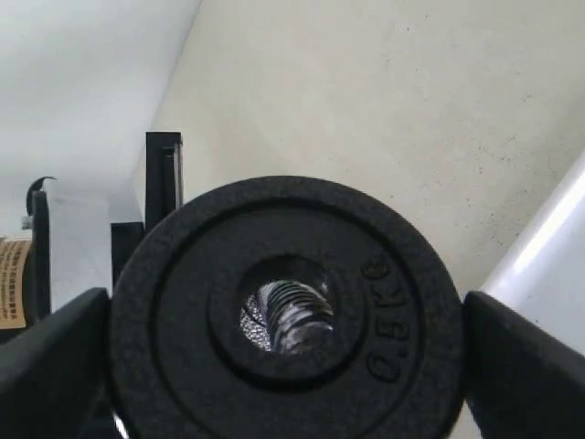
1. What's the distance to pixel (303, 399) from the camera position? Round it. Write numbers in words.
seven centimetres
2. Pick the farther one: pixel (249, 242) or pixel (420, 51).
pixel (420, 51)
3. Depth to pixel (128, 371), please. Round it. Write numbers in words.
eight centimetres
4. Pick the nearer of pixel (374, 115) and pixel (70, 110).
pixel (374, 115)
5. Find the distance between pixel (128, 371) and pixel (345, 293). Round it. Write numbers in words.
four centimetres
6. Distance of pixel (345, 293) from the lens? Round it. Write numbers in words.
nine centimetres
